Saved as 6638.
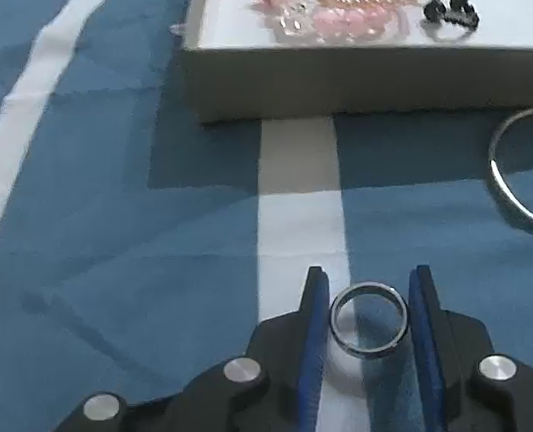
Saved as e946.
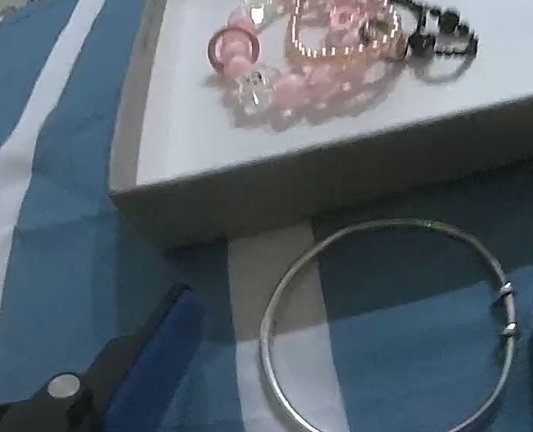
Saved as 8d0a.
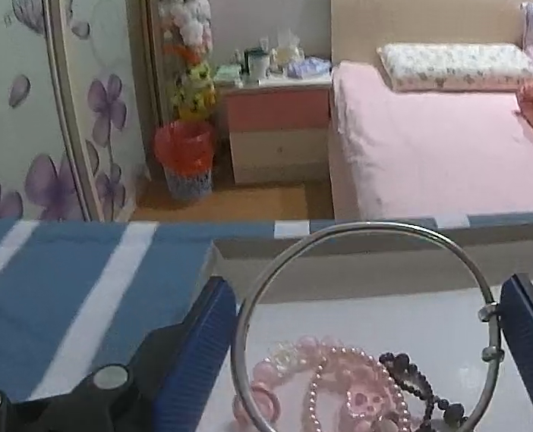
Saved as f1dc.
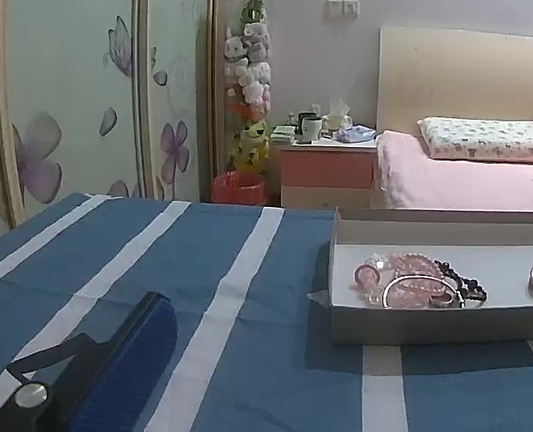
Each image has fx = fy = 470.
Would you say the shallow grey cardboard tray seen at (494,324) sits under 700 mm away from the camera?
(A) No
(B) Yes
B
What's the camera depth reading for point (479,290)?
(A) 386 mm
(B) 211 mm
A
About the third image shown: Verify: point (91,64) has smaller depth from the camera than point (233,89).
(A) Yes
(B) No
A
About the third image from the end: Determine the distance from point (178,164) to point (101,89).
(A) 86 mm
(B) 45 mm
A
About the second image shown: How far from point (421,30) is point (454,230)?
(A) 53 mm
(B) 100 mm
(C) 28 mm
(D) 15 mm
B
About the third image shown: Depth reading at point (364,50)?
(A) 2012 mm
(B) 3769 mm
A
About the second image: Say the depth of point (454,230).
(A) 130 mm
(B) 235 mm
A
